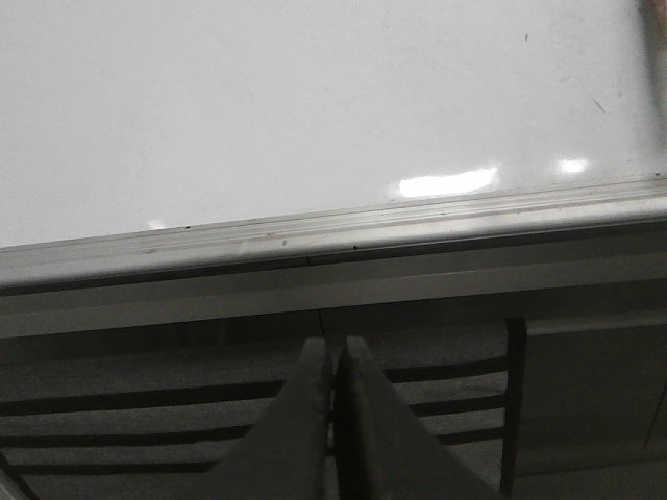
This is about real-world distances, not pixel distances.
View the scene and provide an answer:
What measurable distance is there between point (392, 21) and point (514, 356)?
22.3cm

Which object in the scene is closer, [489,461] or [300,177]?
[300,177]

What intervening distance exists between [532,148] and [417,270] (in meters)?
0.080

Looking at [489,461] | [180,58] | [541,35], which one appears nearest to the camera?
[541,35]

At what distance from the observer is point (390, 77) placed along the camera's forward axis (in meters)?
0.247

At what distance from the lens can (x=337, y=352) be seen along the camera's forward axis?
0.103 m

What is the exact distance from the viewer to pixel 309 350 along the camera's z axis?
103mm

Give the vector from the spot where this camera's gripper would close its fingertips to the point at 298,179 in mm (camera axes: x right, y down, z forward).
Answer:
(-17, -58, 137)

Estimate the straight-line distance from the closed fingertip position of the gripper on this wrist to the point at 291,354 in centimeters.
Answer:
22.6

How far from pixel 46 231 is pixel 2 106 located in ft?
0.230

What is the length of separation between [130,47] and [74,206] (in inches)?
3.42

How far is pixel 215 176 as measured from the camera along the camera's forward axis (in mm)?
259

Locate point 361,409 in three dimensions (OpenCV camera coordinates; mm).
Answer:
(4, 29, 82)

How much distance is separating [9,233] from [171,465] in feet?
0.771

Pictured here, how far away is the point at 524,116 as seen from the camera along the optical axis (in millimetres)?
240

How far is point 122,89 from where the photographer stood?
0.265 metres

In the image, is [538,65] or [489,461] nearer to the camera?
[538,65]

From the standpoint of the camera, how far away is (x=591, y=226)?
0.774 feet

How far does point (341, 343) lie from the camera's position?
0.327 metres

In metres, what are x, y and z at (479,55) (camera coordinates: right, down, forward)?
(0.068, -0.081, 0.241)

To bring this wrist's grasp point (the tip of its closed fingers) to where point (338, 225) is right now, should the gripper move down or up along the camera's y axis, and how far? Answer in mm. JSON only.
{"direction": "up", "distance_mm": 35}

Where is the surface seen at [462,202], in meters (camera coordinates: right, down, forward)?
(0.061, -0.013, 0.244)

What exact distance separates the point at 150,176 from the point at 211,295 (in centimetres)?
6.9

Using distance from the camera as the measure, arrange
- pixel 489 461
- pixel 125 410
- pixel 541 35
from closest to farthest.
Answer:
pixel 541 35, pixel 125 410, pixel 489 461

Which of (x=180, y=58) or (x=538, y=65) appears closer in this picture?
(x=538, y=65)

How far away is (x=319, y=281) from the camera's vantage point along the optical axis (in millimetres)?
269

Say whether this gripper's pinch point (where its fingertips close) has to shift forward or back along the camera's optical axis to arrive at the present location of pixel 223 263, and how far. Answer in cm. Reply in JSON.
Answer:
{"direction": "forward", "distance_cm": 13.8}
